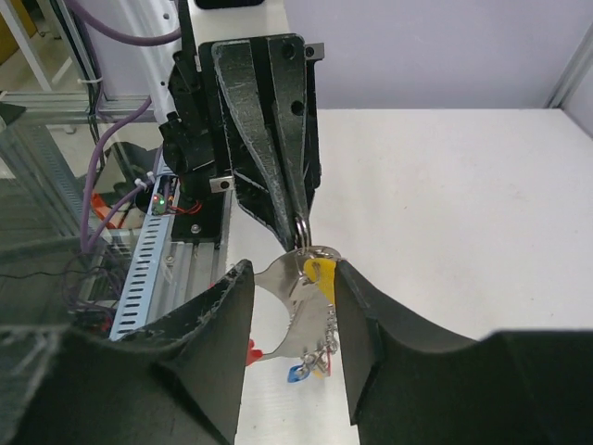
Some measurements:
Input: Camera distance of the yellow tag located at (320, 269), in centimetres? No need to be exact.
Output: 17 cm
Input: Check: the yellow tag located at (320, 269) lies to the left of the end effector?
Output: no
